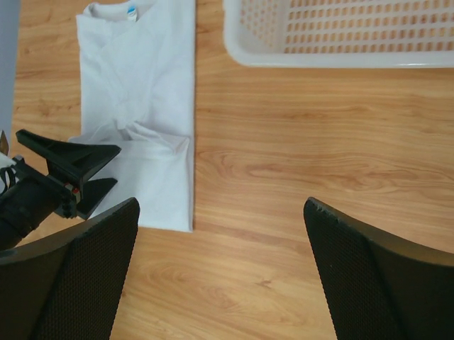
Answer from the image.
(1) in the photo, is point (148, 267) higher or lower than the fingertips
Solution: lower
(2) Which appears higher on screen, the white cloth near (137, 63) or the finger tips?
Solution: the white cloth near (137, 63)
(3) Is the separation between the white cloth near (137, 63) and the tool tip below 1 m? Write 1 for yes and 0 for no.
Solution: 1
